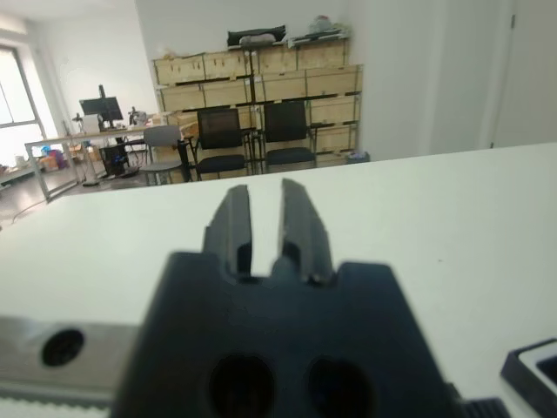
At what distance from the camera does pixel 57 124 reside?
149.72 inches

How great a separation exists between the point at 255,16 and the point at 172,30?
0.867m

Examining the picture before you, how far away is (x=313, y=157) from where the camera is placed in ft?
7.576

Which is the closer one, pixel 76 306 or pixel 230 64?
pixel 76 306

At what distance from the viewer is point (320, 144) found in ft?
8.842

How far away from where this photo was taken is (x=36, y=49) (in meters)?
3.497

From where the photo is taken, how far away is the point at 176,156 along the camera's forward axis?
2372mm

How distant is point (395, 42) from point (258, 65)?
1227mm

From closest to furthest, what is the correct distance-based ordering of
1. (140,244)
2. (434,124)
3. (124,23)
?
(140,244) < (434,124) < (124,23)

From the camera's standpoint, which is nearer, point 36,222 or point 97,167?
point 36,222

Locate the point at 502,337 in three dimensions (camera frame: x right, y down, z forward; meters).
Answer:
(0.184, 0.098, 0.191)

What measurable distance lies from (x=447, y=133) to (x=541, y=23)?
86.4cm

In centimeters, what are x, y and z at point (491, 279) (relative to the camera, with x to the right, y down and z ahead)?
(22.8, 7.0, 25.3)

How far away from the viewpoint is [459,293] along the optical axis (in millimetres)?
242

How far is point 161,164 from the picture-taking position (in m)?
2.291

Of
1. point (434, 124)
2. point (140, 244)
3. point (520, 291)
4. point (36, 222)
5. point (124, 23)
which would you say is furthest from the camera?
point (124, 23)

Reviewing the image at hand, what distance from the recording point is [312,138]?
2.633 m

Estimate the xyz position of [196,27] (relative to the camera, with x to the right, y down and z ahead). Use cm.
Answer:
(-69.2, -189.3, 264.6)

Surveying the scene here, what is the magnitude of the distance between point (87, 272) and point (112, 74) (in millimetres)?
4269

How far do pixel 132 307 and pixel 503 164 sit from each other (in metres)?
0.799

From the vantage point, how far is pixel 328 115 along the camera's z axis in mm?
2619

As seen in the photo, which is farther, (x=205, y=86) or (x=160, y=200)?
(x=205, y=86)

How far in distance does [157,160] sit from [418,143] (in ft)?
7.847
